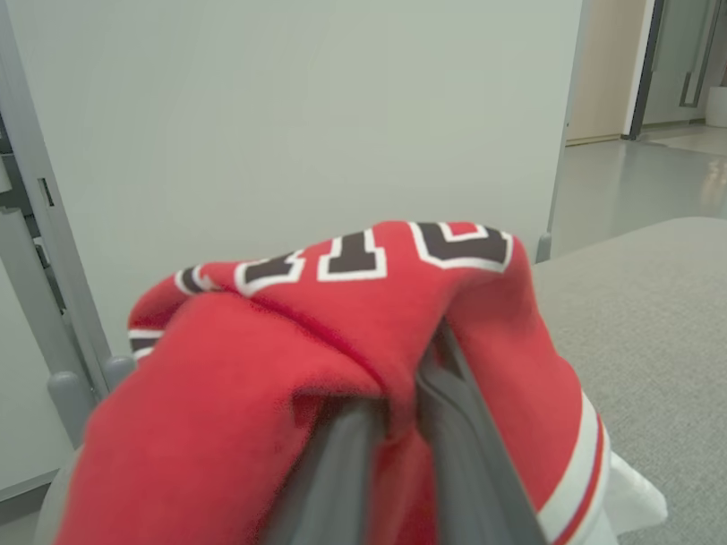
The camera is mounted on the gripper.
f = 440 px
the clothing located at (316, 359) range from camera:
8.0 centimeters
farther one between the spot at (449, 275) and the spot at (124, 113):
The spot at (124, 113)
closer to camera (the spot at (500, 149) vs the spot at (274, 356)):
The spot at (274, 356)
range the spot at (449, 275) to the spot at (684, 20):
494.0 centimeters
